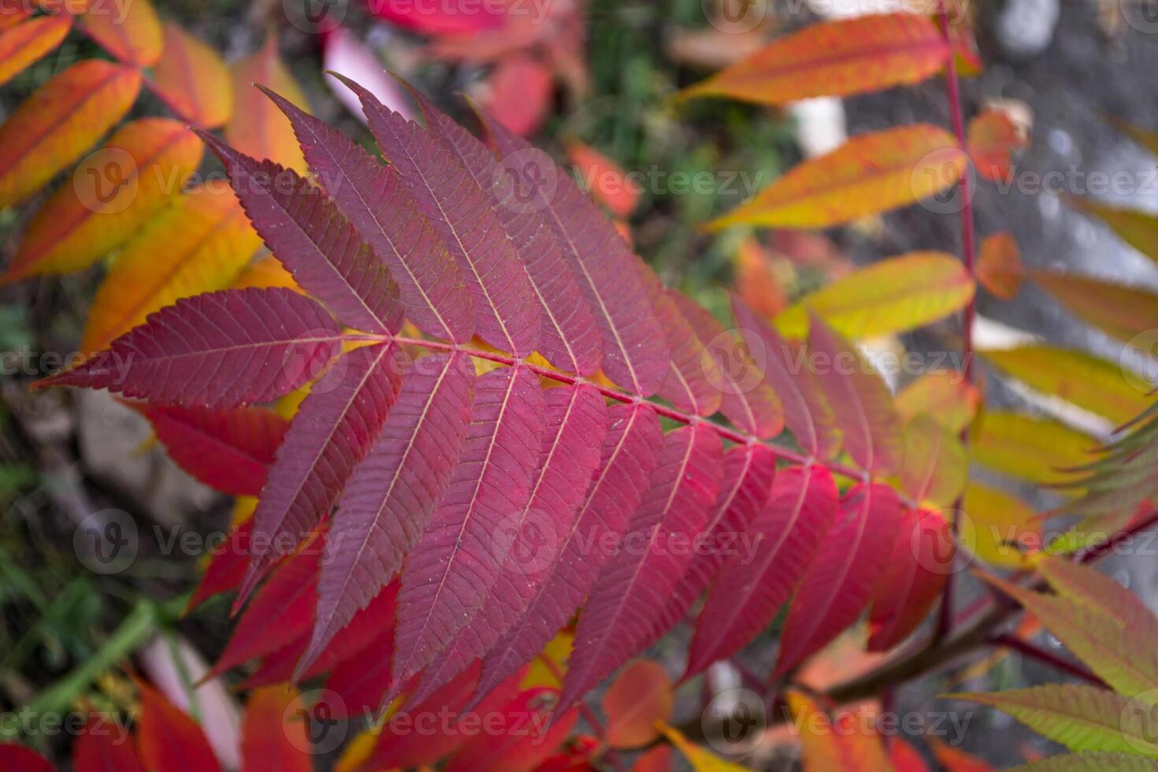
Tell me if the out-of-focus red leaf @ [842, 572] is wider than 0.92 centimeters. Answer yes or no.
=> Yes
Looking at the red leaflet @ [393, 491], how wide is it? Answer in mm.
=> About 21 millimeters across.
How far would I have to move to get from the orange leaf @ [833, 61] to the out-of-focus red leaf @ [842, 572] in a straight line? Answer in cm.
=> 17.4 centimeters or so.
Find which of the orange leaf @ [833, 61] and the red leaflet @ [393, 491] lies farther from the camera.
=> The orange leaf lies farther out.
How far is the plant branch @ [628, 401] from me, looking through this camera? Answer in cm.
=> It's roughly 35.2 centimeters from the lens.
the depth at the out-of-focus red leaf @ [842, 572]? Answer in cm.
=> That's 40.1 centimeters.
